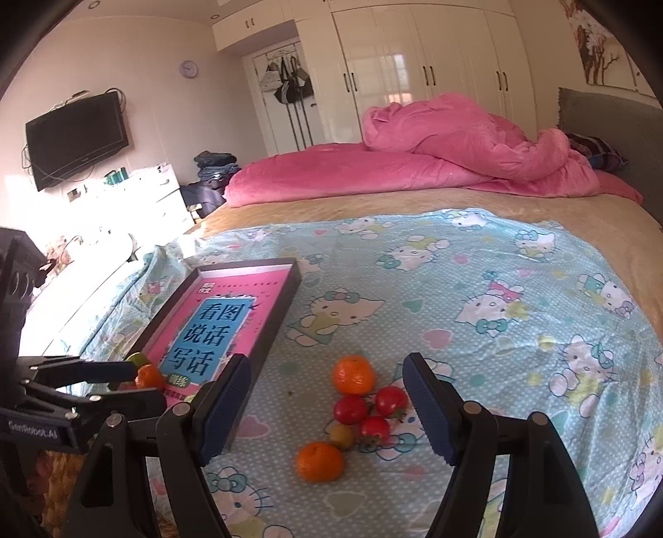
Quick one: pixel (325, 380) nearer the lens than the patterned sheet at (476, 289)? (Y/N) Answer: Y
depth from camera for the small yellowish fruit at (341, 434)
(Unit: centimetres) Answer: 19.7 centimetres
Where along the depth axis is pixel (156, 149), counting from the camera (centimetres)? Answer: 145.6 centimetres
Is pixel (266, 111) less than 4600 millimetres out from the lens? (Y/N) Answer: Y
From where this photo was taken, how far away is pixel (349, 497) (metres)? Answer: 0.154 metres
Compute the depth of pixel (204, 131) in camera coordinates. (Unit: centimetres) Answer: 194.4 centimetres
